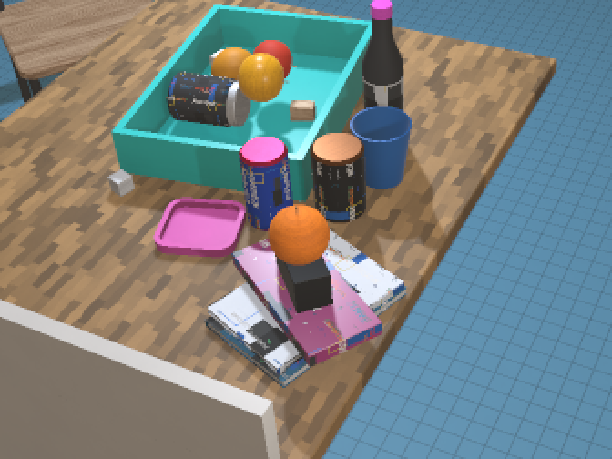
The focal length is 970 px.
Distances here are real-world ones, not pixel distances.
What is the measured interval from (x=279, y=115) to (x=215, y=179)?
0.652 ft

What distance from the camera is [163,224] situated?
4.529ft

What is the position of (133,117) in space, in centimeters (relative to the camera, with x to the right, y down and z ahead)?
(-26.1, -17.0, 149.0)

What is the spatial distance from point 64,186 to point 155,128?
0.177 metres

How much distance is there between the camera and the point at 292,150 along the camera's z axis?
59.58 inches

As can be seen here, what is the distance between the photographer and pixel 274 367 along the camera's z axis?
1.163 meters

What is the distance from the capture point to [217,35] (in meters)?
1.739

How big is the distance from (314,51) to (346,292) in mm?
641

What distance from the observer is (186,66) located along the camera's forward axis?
5.374 feet

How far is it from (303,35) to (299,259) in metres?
0.670

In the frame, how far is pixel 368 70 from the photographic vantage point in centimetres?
142.2

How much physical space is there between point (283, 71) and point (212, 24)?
264 millimetres

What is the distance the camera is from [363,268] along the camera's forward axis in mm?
1273

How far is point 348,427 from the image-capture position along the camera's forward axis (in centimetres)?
223.2

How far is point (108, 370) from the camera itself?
980mm

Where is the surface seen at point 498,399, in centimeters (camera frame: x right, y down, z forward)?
(45.0, 39.8, 225.9)

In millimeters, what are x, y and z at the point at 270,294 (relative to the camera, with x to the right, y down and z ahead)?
(-44, 81, 1219)
